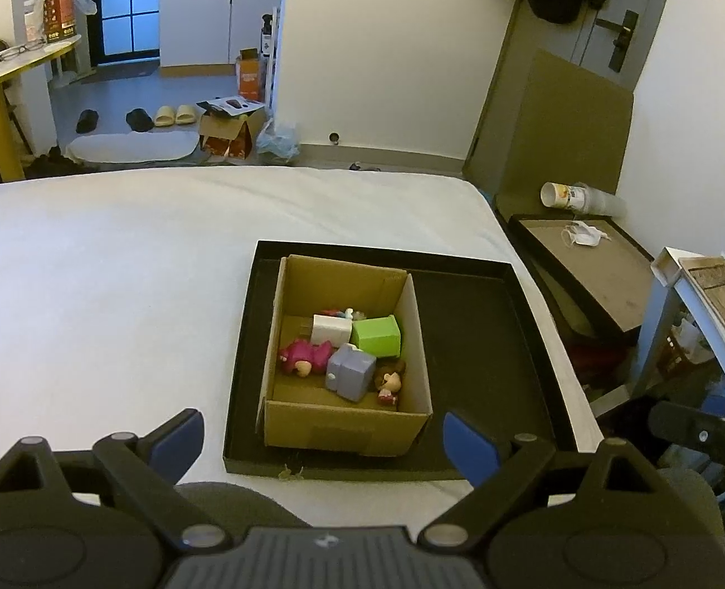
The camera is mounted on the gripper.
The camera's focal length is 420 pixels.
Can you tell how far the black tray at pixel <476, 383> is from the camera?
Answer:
49.4 centimetres
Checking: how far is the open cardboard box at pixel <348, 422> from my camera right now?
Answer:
34.8 centimetres
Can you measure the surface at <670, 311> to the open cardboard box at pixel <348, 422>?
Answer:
46.6 centimetres
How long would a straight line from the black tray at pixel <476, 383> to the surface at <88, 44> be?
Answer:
330.3 centimetres
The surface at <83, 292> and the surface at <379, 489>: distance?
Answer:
45.7 centimetres
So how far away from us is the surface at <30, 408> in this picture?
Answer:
34.8 centimetres
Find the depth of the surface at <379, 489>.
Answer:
38.4 centimetres
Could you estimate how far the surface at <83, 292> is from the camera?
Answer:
47.8 centimetres
